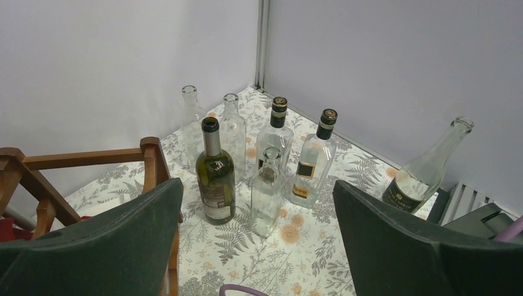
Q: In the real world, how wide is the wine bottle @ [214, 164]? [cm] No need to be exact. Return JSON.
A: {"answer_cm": 7}
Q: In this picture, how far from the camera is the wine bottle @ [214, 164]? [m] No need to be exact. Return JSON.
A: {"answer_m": 0.48}
